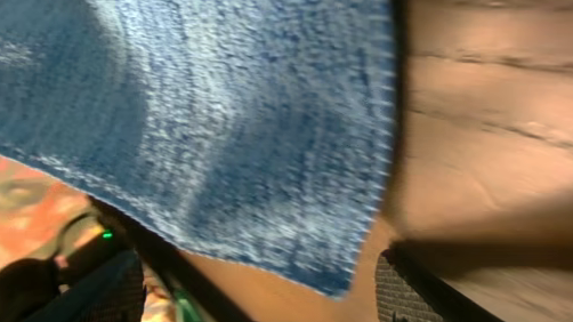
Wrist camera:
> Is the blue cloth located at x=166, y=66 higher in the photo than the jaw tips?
yes
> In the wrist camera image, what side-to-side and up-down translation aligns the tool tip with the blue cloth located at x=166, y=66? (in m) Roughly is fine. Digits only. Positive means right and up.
(-0.03, 0.04)
